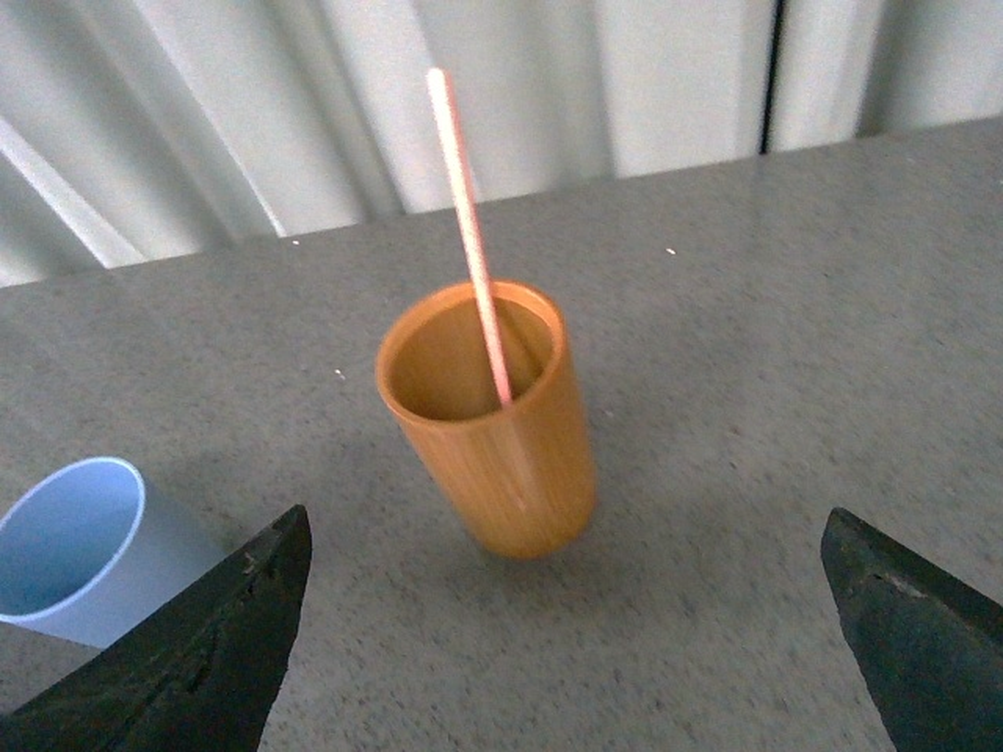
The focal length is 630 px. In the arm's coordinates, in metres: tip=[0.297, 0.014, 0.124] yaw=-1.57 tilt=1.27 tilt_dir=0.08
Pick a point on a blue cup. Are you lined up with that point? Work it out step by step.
Blue cup: at (137, 547)
Spot straight below the gripper: below the picture
Gap right in the picture ≈ -0.194 m
Gap up in the picture ≈ 0.072 m
Picture right, in the arm's axes = (cos(yaw), sin(yaw)) = (cos(-1.57), sin(-1.57)) = (0.001, -1.000)
Picture up, in the arm's axes = (-sin(yaw), cos(yaw)) = (1.000, 0.001)
Move = gap right × picture right + gap up × picture up = -0.194 × (0.001, -1.000) + 0.072 × (1.000, 0.001) = (0.072, 0.194) m
Goal = tip + move = (0.297, 0.014) + (0.072, 0.194) = (0.369, 0.208) m
Length of the move = √(0.072² + 0.194²) = 0.207 m
Lined up (within 0.02 m)? 0.207 ≥ 0.02, so no
